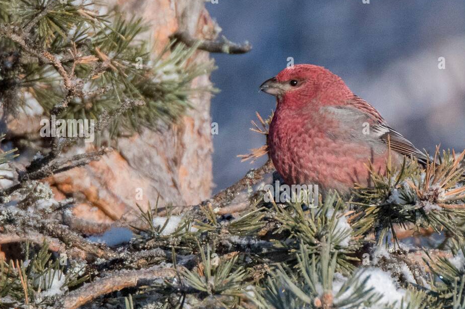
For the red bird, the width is 103 mm.
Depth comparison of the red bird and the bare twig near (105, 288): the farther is the red bird.
